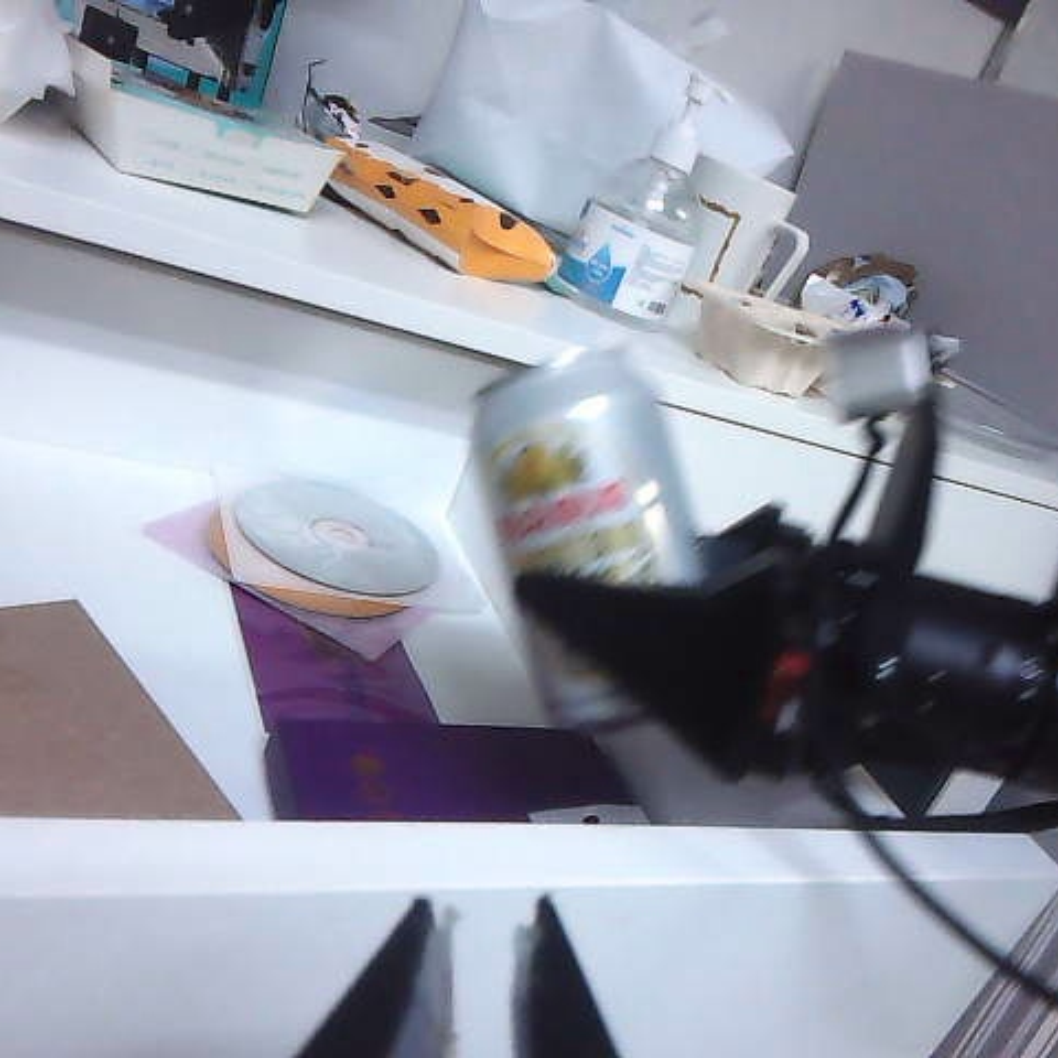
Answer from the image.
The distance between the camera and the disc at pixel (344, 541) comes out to 58 centimetres.
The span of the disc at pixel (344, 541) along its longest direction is 11 centimetres.
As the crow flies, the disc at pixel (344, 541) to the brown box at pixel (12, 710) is 26 centimetres.
